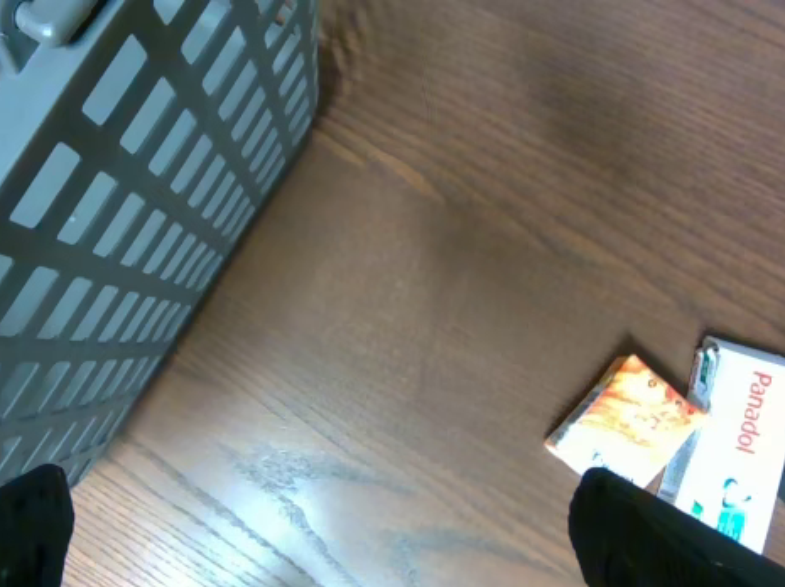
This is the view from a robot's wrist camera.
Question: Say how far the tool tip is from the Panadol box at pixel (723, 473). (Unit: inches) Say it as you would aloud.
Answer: Fourteen inches.

